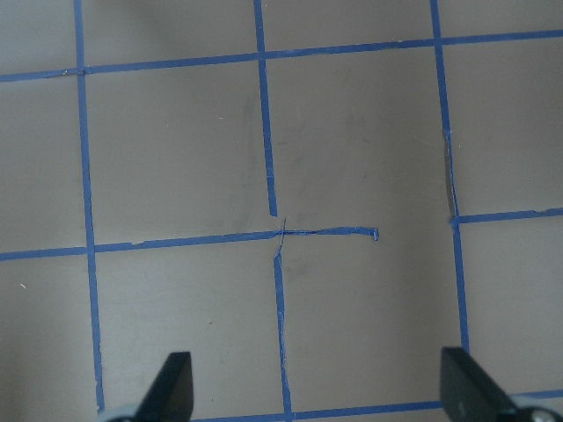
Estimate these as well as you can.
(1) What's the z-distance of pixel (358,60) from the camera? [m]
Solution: 0.542 meters
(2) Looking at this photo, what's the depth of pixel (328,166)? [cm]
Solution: 54.0 centimeters
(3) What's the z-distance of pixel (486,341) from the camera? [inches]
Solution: 21.0 inches
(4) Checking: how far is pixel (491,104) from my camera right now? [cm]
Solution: 54.0 centimeters
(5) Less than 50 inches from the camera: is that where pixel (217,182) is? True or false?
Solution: true
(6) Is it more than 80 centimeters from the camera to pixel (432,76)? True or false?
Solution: false
